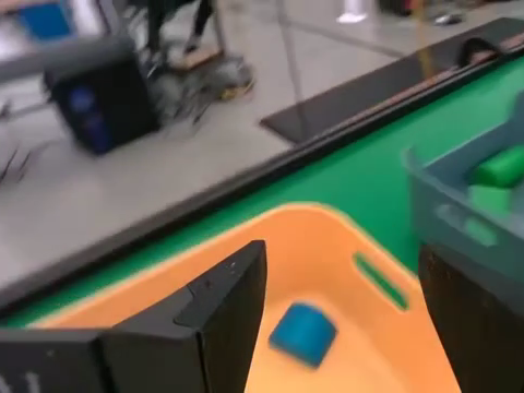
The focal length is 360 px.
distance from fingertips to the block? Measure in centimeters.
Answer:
14.9
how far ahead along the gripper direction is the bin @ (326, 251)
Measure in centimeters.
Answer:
12.4
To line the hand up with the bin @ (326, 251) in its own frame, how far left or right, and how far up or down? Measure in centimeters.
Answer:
right by 0.3 / down by 6.3
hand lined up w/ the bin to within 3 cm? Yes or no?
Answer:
no
